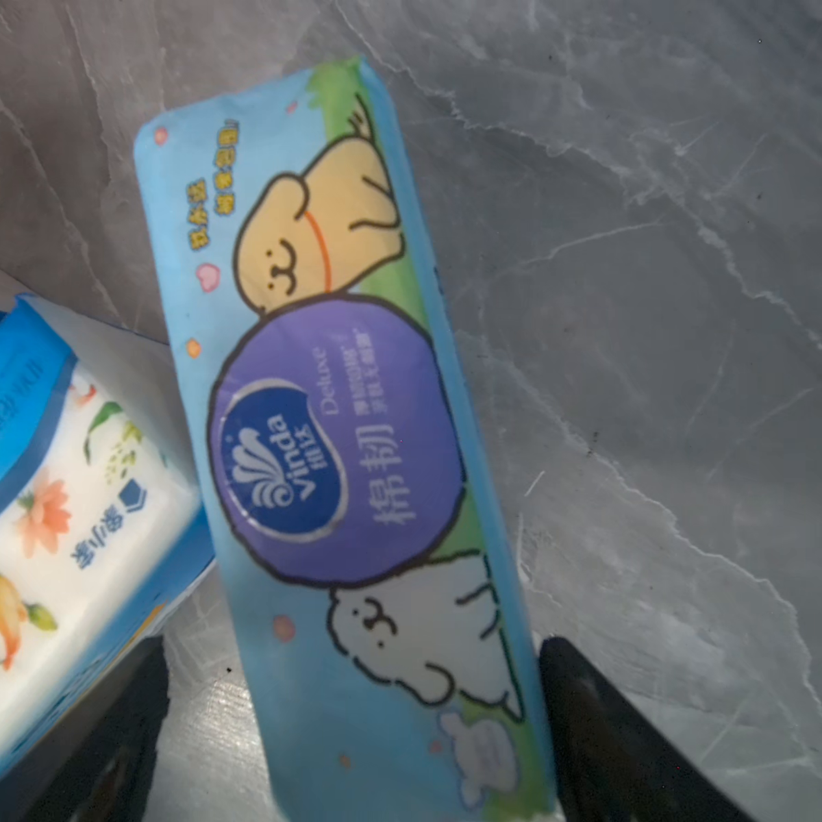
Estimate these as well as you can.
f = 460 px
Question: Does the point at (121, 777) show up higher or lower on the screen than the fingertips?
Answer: lower

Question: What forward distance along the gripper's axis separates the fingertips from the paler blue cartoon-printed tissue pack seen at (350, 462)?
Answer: 8 millimeters

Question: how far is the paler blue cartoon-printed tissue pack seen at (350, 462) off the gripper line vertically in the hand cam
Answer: 41 millimeters up

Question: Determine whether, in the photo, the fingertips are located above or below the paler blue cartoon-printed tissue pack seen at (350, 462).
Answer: below

